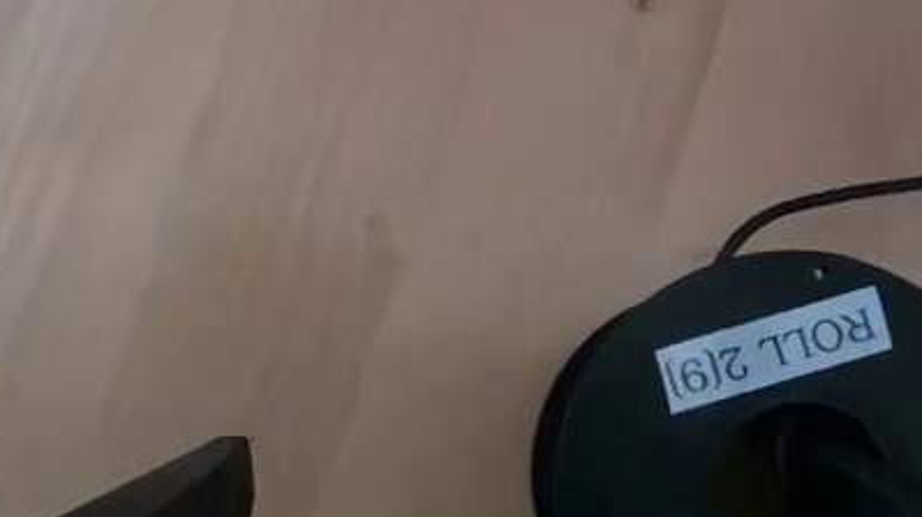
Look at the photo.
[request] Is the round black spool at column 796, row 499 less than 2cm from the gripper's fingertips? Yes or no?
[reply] No.
